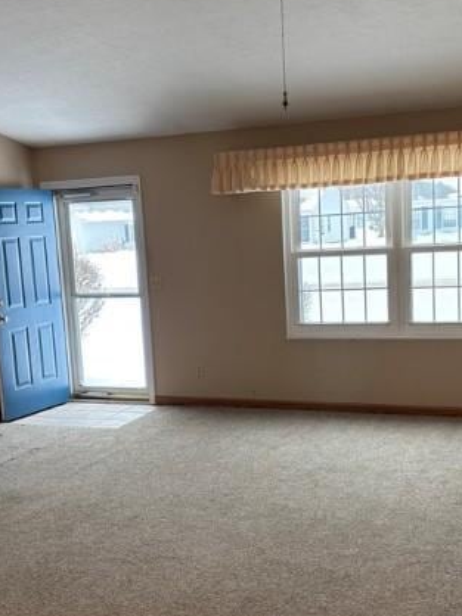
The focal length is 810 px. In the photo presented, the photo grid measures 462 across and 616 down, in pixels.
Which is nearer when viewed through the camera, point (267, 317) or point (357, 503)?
point (357, 503)

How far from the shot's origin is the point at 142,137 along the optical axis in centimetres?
698

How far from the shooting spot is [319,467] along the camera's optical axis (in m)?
5.07

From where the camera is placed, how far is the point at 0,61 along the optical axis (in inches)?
214

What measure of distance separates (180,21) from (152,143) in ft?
7.26

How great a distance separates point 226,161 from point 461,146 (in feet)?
5.98

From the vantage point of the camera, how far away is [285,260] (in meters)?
6.60

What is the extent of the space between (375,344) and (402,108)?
1.79 meters

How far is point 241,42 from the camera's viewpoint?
5085 millimetres

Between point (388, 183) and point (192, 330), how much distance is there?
2064mm

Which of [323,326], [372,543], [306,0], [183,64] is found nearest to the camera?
[372,543]

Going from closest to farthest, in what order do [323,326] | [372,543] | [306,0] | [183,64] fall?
[372,543] < [306,0] < [183,64] < [323,326]

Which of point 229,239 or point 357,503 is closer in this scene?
point 357,503

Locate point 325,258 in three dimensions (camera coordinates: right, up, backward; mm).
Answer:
(757, 391, -6537)

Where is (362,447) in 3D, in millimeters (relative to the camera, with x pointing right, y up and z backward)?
(892, -948, -5461)

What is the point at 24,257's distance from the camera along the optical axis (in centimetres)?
698

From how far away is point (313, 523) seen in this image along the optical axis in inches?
162

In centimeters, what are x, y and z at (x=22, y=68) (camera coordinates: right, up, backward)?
(-140, 161, -556)

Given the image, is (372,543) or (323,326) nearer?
(372,543)

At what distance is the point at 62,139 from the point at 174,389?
2.39 m

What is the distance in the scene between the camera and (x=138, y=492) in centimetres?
476

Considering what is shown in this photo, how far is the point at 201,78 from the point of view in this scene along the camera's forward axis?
570cm

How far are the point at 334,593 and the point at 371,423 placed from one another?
9.33ft
